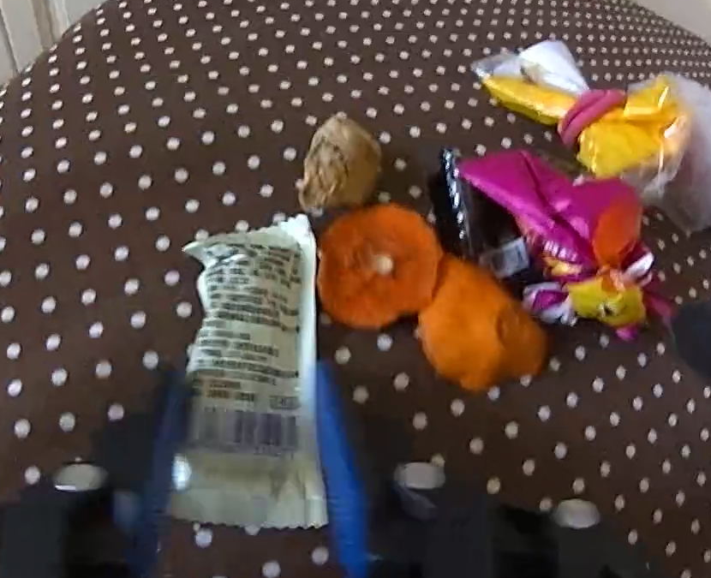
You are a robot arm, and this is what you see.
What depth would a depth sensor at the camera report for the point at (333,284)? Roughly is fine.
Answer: Around 13 cm.
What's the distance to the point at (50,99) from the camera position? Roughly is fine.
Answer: I'd say 16 cm.
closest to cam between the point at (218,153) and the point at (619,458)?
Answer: The nearer one is the point at (619,458).
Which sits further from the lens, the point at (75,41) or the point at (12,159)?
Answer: The point at (75,41) is further.
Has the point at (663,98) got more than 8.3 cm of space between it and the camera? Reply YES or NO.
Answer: YES.
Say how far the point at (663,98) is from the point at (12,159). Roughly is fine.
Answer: Looks like 22 cm.
